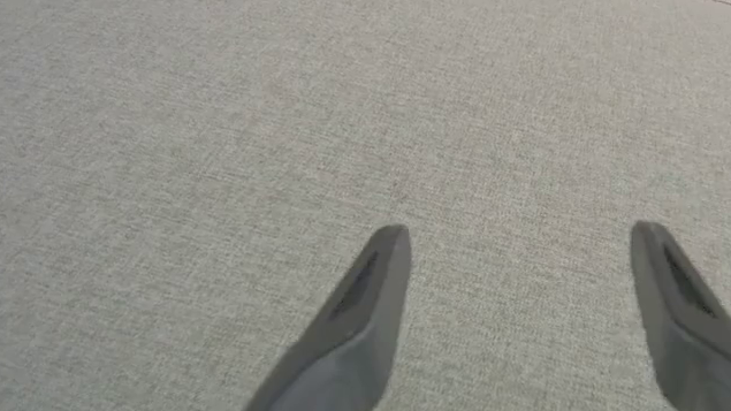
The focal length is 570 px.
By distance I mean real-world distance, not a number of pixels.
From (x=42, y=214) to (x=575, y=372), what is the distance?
175 millimetres

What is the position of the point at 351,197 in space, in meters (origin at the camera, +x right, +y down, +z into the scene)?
(-0.004, -0.003, 0.202)

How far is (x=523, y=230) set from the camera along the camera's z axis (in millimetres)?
189

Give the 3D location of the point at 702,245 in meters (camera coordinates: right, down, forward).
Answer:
(0.120, 0.015, 0.181)

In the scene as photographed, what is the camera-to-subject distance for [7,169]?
219 millimetres

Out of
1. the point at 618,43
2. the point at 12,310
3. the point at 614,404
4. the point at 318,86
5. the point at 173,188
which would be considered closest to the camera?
the point at 614,404

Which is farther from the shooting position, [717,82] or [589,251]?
[717,82]

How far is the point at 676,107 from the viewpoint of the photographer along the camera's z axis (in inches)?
9.35

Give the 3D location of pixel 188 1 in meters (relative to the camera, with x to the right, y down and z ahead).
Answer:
(-0.084, -0.099, 0.297)

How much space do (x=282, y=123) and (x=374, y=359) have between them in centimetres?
15.7

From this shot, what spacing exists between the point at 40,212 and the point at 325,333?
0.510 ft

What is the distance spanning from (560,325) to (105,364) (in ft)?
0.420

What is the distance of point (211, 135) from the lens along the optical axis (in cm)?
22.6

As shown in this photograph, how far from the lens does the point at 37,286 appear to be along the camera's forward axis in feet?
0.613

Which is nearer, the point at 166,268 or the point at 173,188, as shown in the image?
the point at 166,268

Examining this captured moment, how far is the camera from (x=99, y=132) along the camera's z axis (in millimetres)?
230

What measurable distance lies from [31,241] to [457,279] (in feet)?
0.432

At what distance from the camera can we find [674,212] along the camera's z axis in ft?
0.630

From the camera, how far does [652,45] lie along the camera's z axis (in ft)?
0.923

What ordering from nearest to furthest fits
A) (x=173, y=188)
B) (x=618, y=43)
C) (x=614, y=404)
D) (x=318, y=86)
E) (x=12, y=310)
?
(x=614, y=404)
(x=12, y=310)
(x=173, y=188)
(x=318, y=86)
(x=618, y=43)

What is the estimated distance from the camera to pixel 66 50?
0.882ft

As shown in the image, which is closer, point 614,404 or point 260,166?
point 614,404

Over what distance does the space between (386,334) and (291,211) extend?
0.115 m
